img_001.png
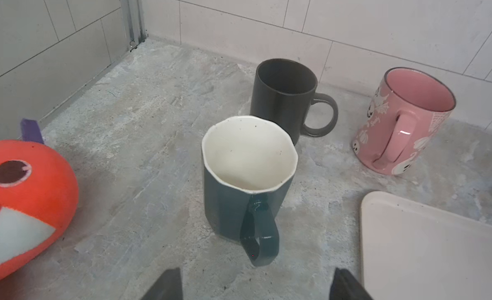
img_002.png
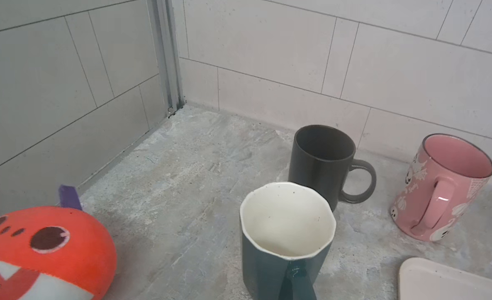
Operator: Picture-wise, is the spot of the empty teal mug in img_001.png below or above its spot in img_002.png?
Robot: above
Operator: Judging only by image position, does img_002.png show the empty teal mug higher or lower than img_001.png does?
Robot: lower
